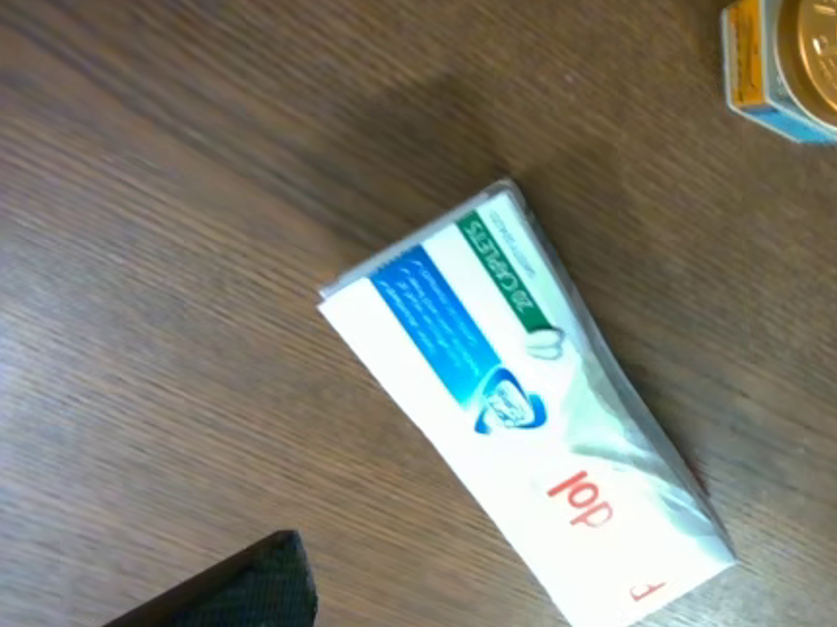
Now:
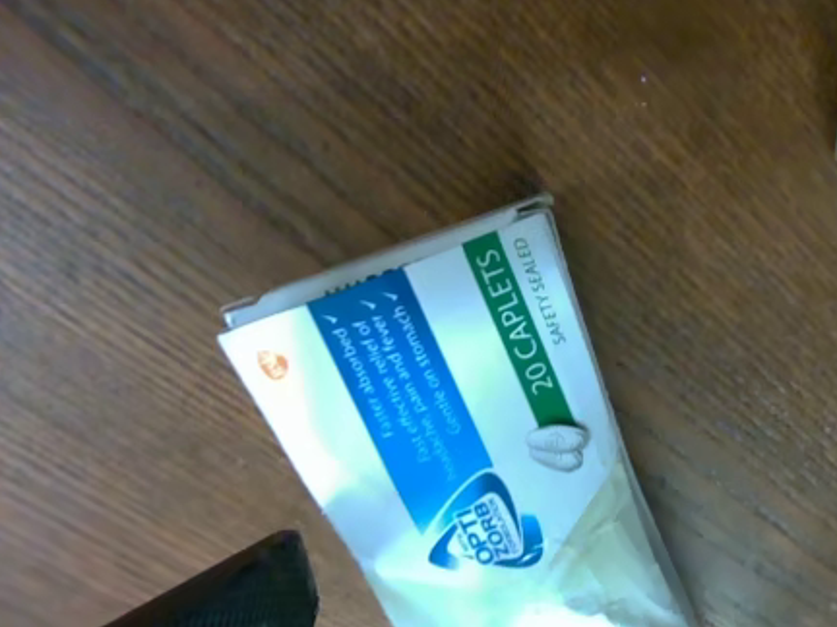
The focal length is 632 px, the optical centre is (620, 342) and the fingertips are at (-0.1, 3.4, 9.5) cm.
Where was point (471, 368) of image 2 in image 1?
[476, 301]
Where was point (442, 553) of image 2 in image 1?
[481, 424]
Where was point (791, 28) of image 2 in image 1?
[672, 14]
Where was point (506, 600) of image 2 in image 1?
[530, 452]
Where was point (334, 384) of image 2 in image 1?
[394, 324]
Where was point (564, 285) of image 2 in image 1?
[528, 236]
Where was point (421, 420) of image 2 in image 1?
[451, 340]
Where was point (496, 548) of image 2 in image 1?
[516, 417]
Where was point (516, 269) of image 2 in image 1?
[492, 231]
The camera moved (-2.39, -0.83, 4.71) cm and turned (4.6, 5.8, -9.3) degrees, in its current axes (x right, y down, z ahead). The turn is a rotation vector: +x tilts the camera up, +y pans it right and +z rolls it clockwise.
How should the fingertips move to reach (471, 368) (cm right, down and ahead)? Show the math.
Match in image 1: (476, 301)
Lens distortion: small
With the camera's turn undone = (476, 301) rotated by (-4.6, -5.8, 9.3) degrees = (412, 323)
Disparity in x = 412 - 471 = -59 px
Pixels from centre = 412 - 620 = -208 px
Depth = (focal length × move right - pixels from centre × move ahead) / disparity = (632 × (-2.39) - (-208) × 4.71) / (-59) = (-1510.48 - (-979.68)) / (-59) = -530.8 / (-59) = 9.0 cm
Right of the camera = (x - centre x) × depth / focal length = (471 - 620) × 9.0 / 632 = -2.1 cm
Down from the camera = (y - centre y) × depth / focal length = (368 - 342) × 9.0 / 632 = 0.4 cm
Offset = (right, down, depth) - fingertips = (-2.1, 0.4, 9.0) - (-0.1, 3.4, 9.5) = (-2.0, -3.0, -0.5) cm
Between the fingers? no
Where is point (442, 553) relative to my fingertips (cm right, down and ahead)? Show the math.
Match in image 1: (481, 424)
Lens distortion: small
With the camera's turn undone = (481, 424) rotated by (-4.6, -5.8, 9.3) degrees = (394, 449)
Disparity in y = 449 - 553 = -104 px
Pixels from centre = 449 - 342 = 107 px
Depth = (focal length × move down - pixels from centre × move ahead) / disparity = (632 × (-0.83) - 107 × 4.71) / (-104) = (-524.56 - 503.97) / (-104) = -1028.53 / (-104) = 9.9 cm
Right of the camera = (x - centre x) × depth / focal length = (442 - 620) × 9.9 / 632 = -2.8 cm
Down from the camera = (y - centre y) × depth / focal length = (553 - 342) × 9.9 / 632 = 3.3 cm
Offset = (right, down, depth) - fingertips = (-2.8, 3.3, 9.9) - (-0.1, 3.4, 9.5) = (-2.7, -0.1, 0.4) cm
Between the fingers? maybe
